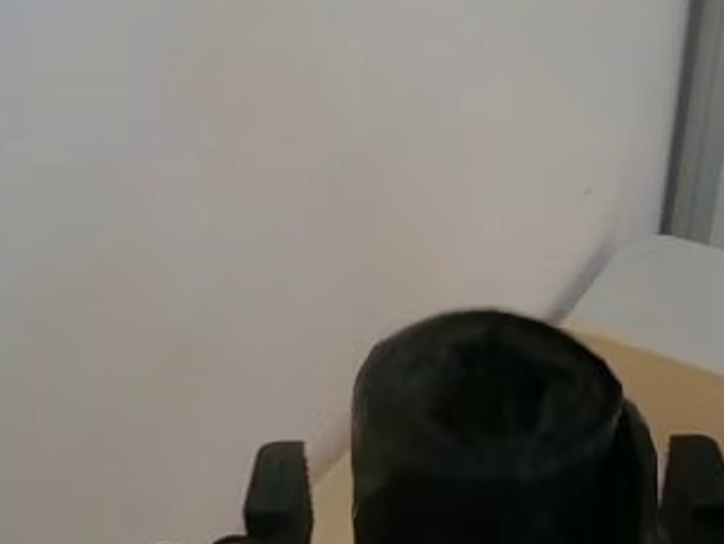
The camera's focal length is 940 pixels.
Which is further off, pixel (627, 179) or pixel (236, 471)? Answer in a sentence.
Comparing pixel (236, 471) and pixel (627, 179), the more distant object is pixel (627, 179).
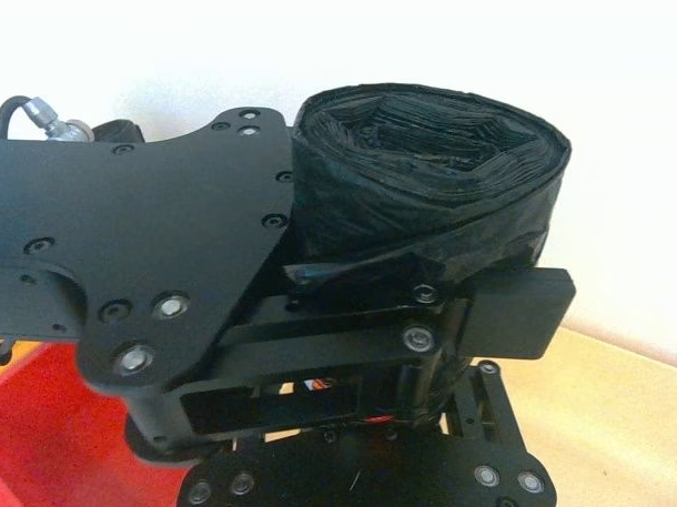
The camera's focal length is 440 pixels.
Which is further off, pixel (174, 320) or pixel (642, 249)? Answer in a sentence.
Comparing pixel (642, 249) and pixel (174, 320), the more distant object is pixel (642, 249).
